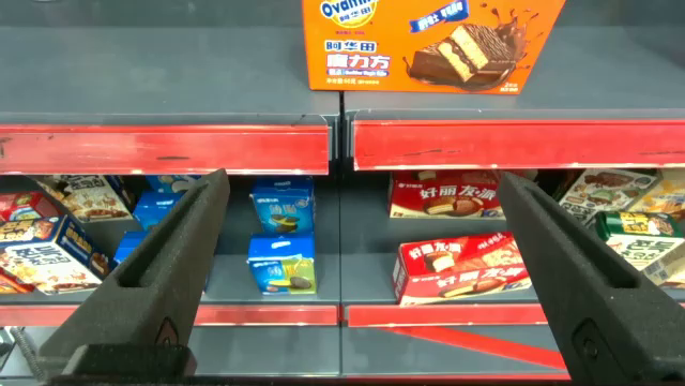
the orange box at pixel x=435, y=43 z-depth: 27.2 cm
nearer of pixel x=420, y=178 and pixel x=452, y=338: pixel x=420, y=178
depth at pixel x=287, y=343: 80.7 cm
measured depth of pixel x=126, y=242: 53.3 cm
pixel x=60, y=205 distance to camera: 65.4 cm
point-to-point distance pixel x=408, y=50–the orange box at pixel x=435, y=43: 2.1 cm
depth diff pixel x=232, y=39 - pixel x=408, y=50: 7.8 cm
